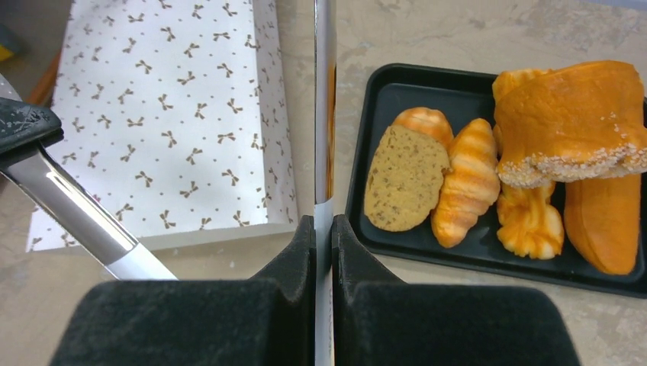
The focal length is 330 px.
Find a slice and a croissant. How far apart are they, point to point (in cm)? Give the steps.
Slice: pixel (410, 163), depth ≈ 34.3 cm
Croissant: pixel (470, 187), depth ≈ 32.8 cm
Offset across the image ≈ 6.2 cm
Depth offset = 34.3 − 32.8 = 1.5 cm
Distance = √(offset across the image² + depth offset²) = √(6.2² + 1.5²) = 6.4 cm
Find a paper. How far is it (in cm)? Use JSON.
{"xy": [169, 94], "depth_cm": 33.5}
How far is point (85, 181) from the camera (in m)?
0.325
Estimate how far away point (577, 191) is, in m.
0.342
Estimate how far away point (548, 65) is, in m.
0.429
